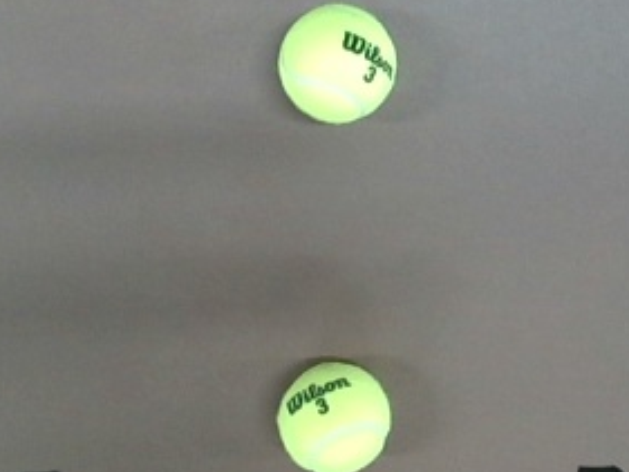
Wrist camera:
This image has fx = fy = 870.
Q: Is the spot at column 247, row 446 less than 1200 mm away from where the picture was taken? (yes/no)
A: yes
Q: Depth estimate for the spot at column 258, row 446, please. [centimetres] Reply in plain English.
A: The estimated depth of the spot at column 258, row 446 from the camera is 58.6 cm.
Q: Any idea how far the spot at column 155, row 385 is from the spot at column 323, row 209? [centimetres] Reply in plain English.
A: A string stretched from the spot at column 155, row 385 to the spot at column 323, row 209 would measure 16.1 cm.
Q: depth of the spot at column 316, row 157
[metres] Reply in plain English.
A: The spot at column 316, row 157 lies at roughly 0.541 m from the camera.
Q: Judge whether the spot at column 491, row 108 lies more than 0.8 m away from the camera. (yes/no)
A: no
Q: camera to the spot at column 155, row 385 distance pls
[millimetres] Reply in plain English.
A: The z-distance from the camera to the spot at column 155, row 385 is 582 mm.
